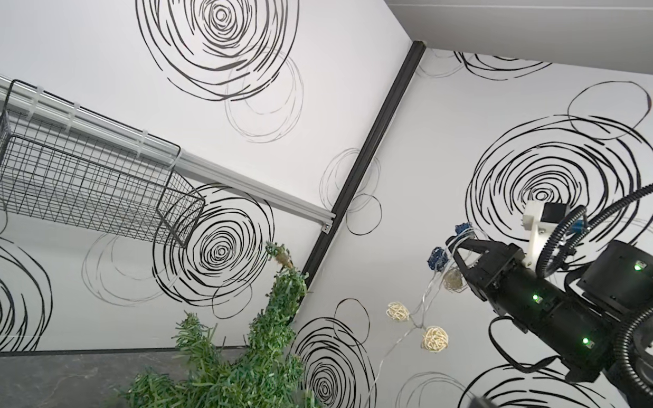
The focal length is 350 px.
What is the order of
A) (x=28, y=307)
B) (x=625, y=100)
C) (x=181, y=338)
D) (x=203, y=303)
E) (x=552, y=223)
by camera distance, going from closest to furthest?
(x=181, y=338) → (x=552, y=223) → (x=28, y=307) → (x=625, y=100) → (x=203, y=303)

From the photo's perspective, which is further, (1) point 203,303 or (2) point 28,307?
(1) point 203,303

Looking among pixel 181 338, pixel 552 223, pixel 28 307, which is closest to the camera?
pixel 181 338

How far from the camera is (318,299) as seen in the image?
3.470ft

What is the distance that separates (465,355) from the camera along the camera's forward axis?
782 millimetres

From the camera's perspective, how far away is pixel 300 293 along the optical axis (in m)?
0.270

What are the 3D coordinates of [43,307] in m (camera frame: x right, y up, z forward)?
(-0.540, -0.185, 0.627)

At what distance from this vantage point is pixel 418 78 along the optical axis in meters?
1.036

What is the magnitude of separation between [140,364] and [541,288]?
0.736 metres

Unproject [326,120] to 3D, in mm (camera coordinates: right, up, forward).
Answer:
(-4, 201, 923)

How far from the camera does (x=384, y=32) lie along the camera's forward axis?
946 millimetres

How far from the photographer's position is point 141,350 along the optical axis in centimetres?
76.5

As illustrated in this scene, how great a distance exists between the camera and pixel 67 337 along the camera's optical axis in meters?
0.673

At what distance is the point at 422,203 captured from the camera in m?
0.931

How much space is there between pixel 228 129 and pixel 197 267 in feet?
1.055

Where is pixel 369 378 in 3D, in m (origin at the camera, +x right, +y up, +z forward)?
(0.106, -0.414, 0.900)

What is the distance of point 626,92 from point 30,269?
115.7 cm

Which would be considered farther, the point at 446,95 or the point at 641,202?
the point at 446,95

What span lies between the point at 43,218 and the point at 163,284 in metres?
0.279

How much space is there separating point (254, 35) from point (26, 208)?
507 mm

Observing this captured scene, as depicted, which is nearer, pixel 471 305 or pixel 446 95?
pixel 471 305

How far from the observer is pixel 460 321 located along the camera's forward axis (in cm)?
80.6

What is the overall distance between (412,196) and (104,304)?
2.502 ft
